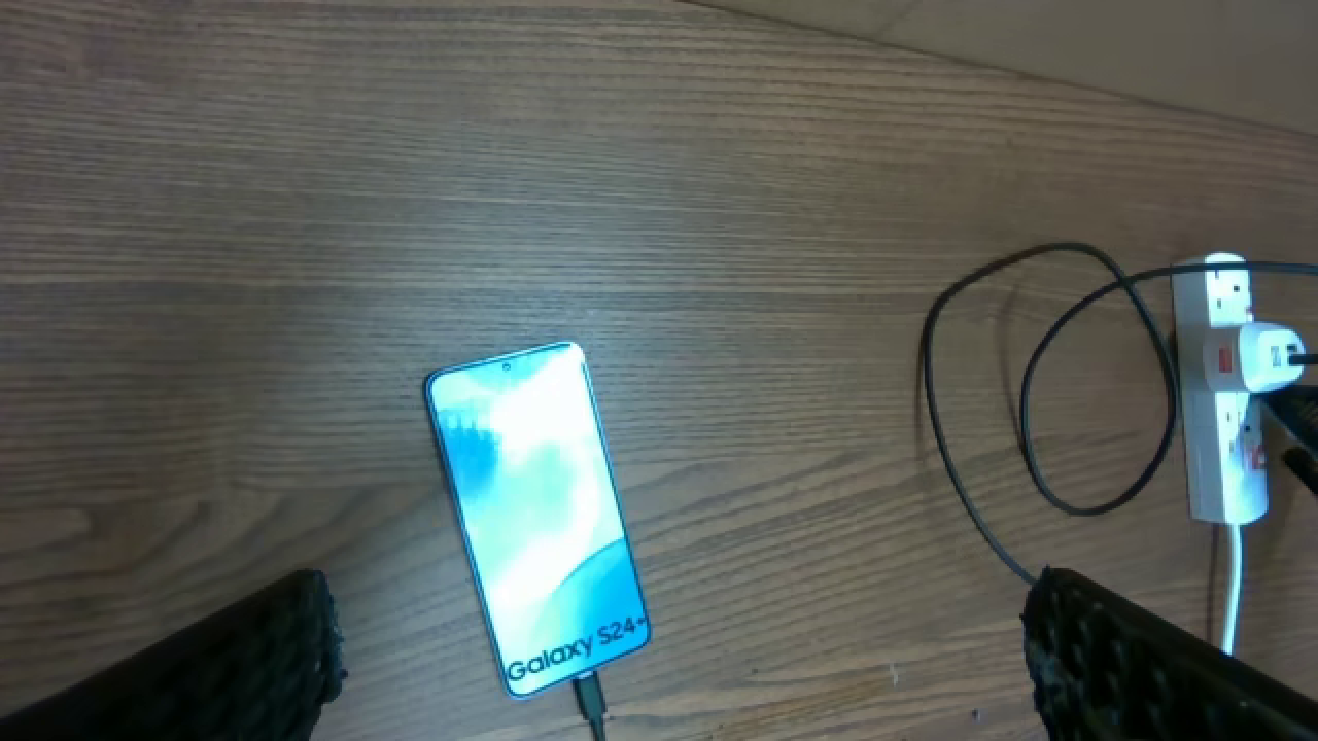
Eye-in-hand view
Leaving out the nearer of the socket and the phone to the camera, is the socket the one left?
Yes.

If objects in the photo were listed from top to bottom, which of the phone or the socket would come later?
The phone.

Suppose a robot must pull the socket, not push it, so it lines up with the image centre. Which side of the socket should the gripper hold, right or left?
Left.

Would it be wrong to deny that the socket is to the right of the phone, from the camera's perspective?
Yes.

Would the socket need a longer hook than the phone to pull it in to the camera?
Yes.

